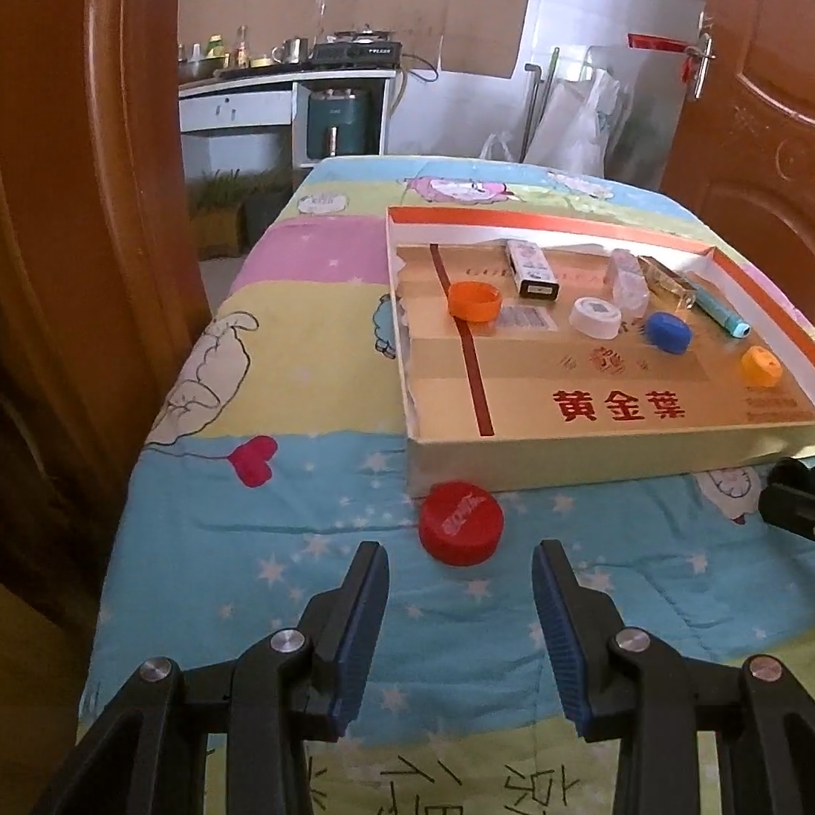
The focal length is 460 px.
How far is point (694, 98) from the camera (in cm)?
75.5
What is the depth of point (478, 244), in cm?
32.6
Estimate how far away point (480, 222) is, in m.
0.315
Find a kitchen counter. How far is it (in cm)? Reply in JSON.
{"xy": [290, 76], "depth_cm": 107.8}
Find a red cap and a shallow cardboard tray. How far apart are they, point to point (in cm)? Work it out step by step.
Red cap: at (460, 522), depth ≈ 15.5 cm
Shallow cardboard tray: at (542, 464), depth ≈ 17.0 cm
Gap across the image ≈ 3.6 cm
Depth gap = 17.0 − 15.5 = 1.5 cm
Straight-line distance = √(gap across the image² + depth gap²) = √(3.6² + 1.5²) = 3.9 cm
